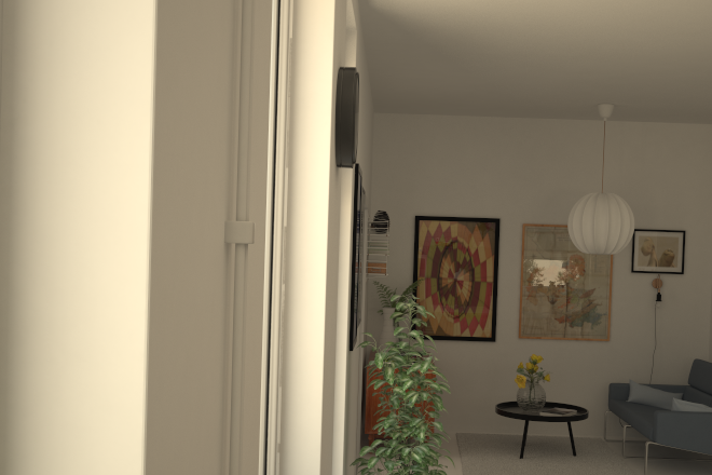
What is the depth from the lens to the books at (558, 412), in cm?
779.9
